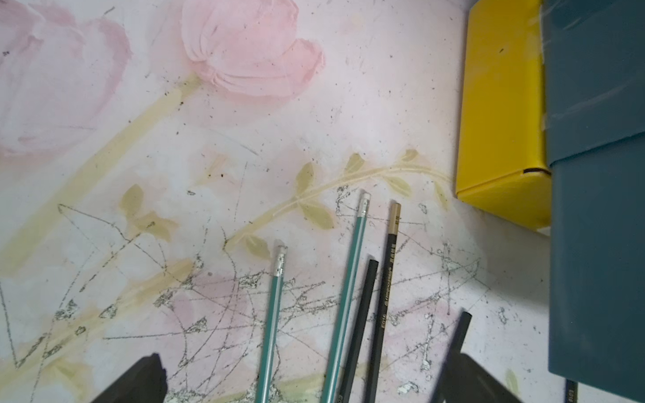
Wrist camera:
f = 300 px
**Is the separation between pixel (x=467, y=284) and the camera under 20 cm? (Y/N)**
N

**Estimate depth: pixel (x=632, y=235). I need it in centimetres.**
15.6

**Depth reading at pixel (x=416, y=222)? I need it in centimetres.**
25.5

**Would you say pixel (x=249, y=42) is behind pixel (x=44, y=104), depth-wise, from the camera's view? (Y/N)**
Y

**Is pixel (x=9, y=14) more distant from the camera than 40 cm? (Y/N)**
N

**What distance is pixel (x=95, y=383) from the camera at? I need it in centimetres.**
15.0

